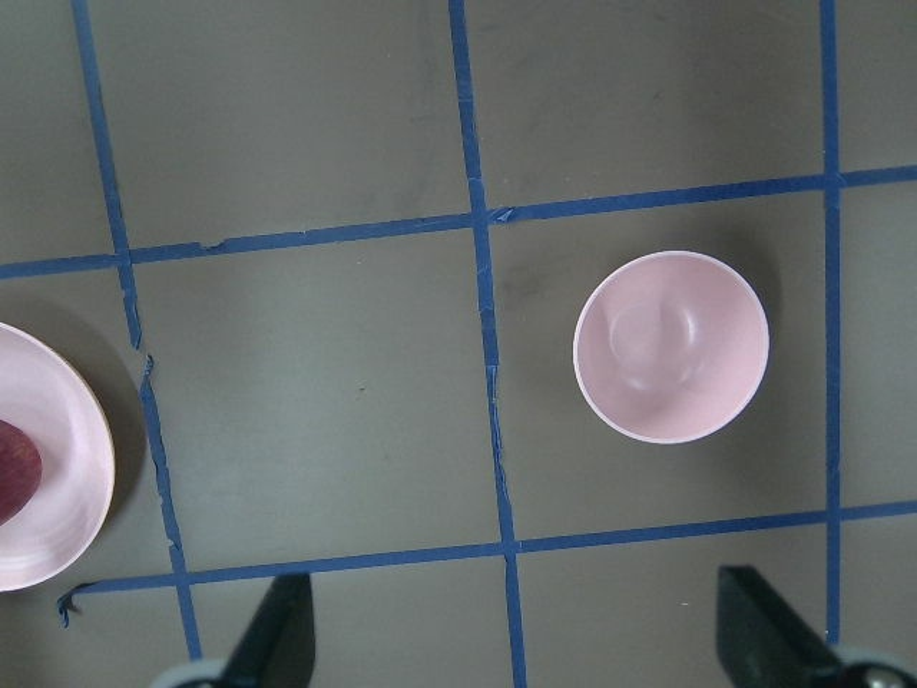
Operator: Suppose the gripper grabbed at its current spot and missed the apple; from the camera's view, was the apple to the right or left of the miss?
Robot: Left
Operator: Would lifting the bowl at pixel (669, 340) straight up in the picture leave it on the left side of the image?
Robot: No
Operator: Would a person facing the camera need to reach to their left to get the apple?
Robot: No
